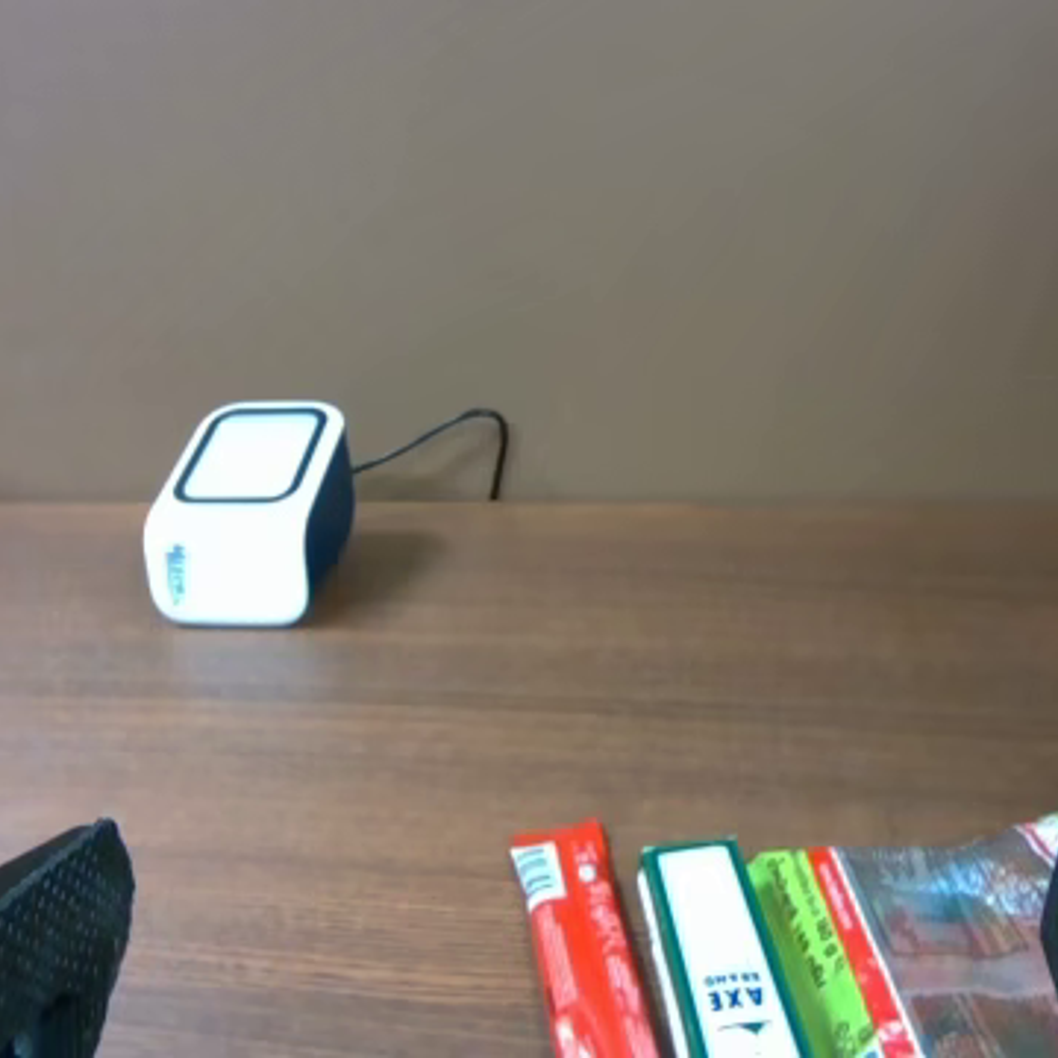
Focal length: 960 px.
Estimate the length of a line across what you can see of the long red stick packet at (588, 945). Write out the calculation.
Physical size ≈ 2.9 cm
Edges: (537, 957), (626, 937)
Apparent size = sqrt((626 - 537)^2 + (957 - 937)^2) = 91 px
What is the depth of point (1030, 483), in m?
0.612
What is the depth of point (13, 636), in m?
0.510
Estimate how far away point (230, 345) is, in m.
0.621
